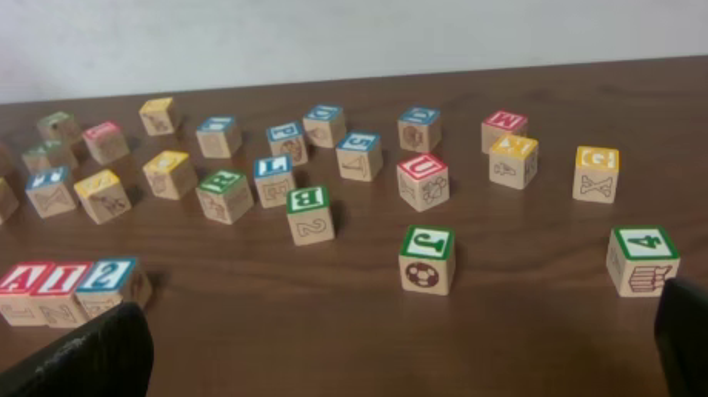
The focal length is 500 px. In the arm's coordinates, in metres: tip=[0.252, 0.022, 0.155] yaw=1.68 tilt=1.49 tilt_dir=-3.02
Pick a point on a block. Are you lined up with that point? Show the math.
Block: pixel (642, 254)
Spot straight below the gripper: below the image
Gap right in the image ~ 0.134 m
Gap up in the image ~ 0.158 m
Image right, in the arm's axes = (cos(yaw), sin(yaw)) = (cos(1.68), sin(1.68)) = (-0.109, 0.994)
Image up, in the arm's axes = (-sin(yaw), cos(yaw)) = (-0.994, -0.109)
Move = gap right * image right + gap up * image up = 0.134 * (-0.109, 0.994) + 0.158 * (-0.994, -0.109) = (-0.172, 0.116) m
New position = tip + move = (0.252, 0.022) + (-0.172, 0.116) = (0.080, 0.138) m
Distance to move = sqrt((-0.172)**2 + 0.116**2) = 0.207 m
Lined up (within 0.02 m)? 0.207 >= 0.02, so no
